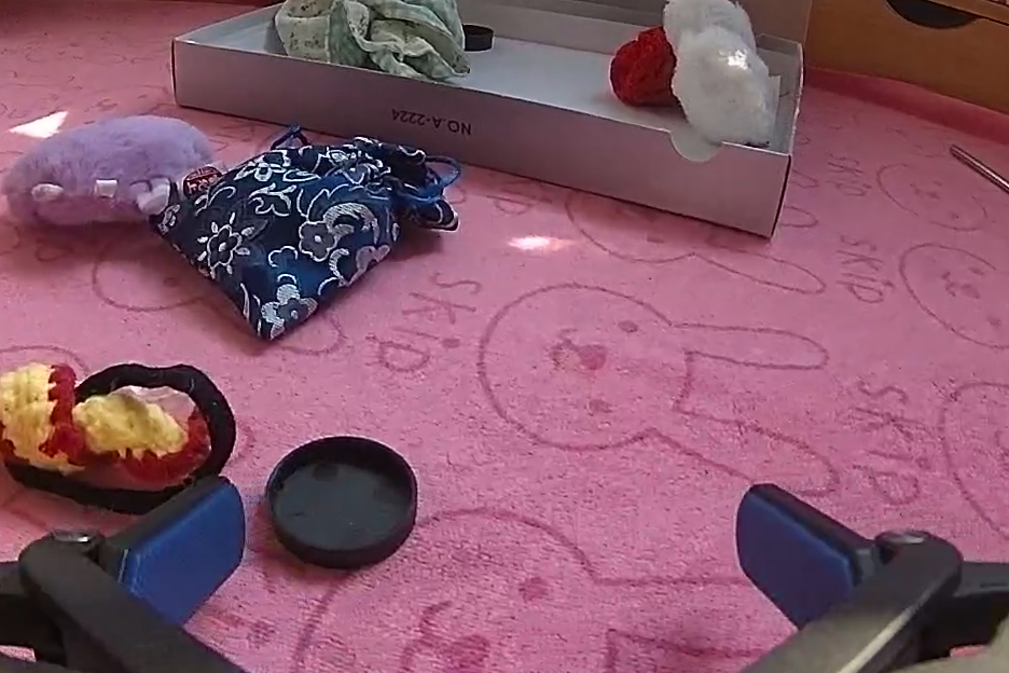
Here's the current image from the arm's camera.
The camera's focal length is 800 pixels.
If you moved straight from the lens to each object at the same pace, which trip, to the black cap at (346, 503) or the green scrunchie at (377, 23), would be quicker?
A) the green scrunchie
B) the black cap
B
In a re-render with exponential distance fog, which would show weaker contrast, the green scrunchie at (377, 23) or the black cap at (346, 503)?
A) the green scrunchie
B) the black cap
A
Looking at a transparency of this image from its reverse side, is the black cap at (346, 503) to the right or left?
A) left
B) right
B
